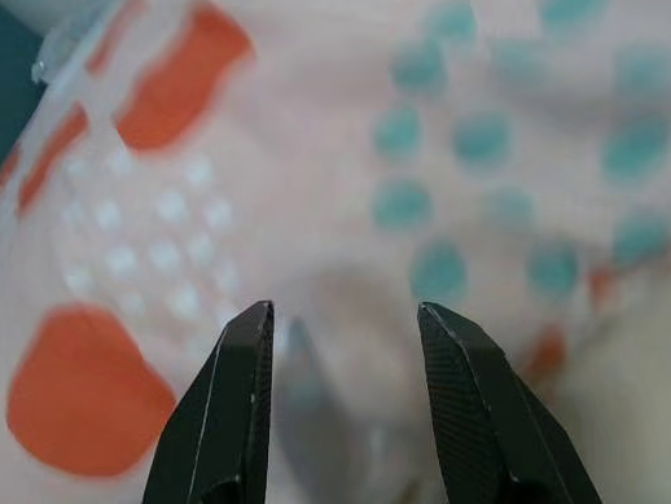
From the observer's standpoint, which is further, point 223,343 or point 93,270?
point 93,270

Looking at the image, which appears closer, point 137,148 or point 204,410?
point 204,410

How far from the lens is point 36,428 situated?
0.508ft

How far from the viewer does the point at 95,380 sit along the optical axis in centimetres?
15.0

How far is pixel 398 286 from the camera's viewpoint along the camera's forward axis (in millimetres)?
138

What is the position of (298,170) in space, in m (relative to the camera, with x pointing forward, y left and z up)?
(0.150, 0.011, 0.023)

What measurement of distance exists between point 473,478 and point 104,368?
112 millimetres

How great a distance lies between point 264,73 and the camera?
0.156 m

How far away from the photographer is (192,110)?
16.3 cm

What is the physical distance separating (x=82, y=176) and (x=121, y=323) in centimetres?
5.4

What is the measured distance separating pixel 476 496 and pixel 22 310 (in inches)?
5.95

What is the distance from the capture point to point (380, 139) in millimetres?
149

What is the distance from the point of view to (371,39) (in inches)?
5.84

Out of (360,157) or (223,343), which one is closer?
(223,343)

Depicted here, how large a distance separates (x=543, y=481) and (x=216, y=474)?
0.139 feet

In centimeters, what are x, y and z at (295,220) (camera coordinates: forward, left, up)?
(14.7, 1.1, 0.9)

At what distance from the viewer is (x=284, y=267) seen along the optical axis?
0.476 feet

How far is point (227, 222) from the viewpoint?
15.1cm

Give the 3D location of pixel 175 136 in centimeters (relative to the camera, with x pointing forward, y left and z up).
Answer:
(16.3, 5.1, 3.6)

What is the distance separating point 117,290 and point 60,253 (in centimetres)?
2.6

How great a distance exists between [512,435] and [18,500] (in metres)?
0.151
